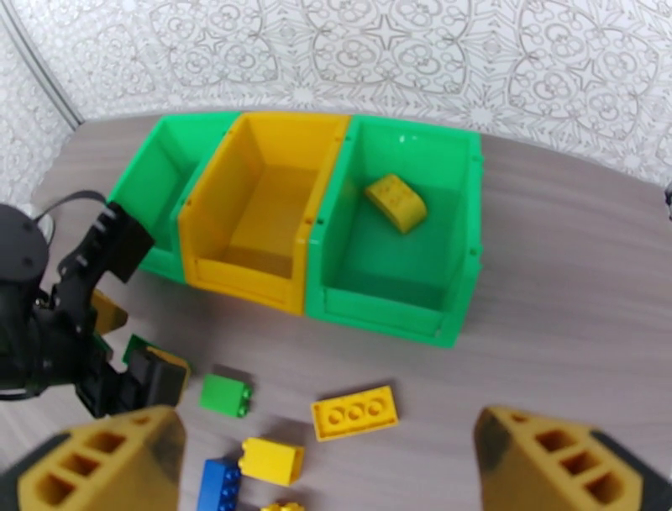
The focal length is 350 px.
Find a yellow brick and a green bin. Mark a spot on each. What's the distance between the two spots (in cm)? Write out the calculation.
Yellow brick: at (391, 194), depth ≈ 32.9 cm
Green bin: at (379, 279), depth ≈ 31.4 cm
Gap across the image ≈ 8.0 cm
Depth gap = 32.9 - 31.4 = 1.5 cm
Straight-line distance = √(gap across the image² + depth gap²) = √(8.0² + 1.5²) = 8.1 cm
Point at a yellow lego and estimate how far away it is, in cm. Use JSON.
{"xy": [362, 412], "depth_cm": 25.3}
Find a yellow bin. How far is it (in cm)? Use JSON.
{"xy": [248, 213], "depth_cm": 36.8}
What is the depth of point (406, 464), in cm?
23.8
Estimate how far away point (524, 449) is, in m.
0.06
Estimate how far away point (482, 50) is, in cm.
31.0
